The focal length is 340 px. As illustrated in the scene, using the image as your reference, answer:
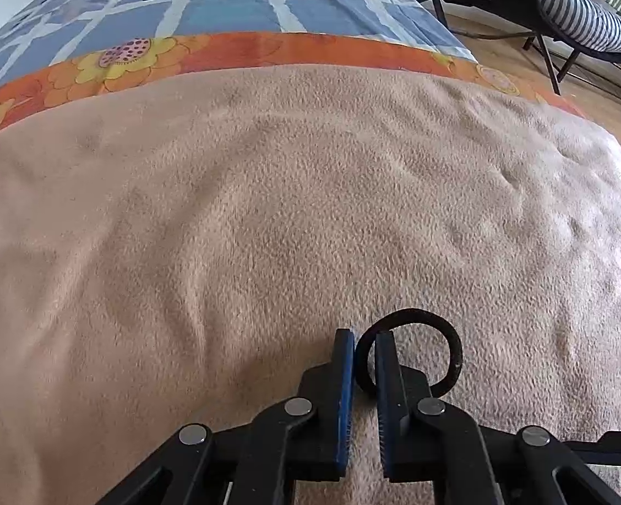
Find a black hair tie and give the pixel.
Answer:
(445,333)

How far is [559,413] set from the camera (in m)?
0.12

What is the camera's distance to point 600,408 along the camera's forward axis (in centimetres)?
11.7

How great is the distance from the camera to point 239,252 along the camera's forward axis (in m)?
0.14

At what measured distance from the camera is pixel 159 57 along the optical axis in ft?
0.78

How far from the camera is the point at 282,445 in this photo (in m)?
0.06

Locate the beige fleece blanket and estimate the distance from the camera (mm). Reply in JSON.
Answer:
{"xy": [249, 237], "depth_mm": 141}

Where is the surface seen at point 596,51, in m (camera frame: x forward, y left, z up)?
(0.533, -0.728, 0.551)

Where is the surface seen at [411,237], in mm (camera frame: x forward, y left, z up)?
(154, -47, 7)

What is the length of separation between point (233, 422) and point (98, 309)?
2.77 inches

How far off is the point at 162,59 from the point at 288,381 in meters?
0.27

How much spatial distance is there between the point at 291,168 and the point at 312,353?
0.09 meters

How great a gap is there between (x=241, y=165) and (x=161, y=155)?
0.145 ft

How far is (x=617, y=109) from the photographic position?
119.9 cm

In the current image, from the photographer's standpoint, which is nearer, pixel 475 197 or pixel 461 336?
pixel 461 336

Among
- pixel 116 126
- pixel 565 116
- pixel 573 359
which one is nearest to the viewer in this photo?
pixel 573 359

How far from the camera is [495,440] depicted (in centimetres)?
6.1

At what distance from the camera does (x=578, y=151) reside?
0.773ft
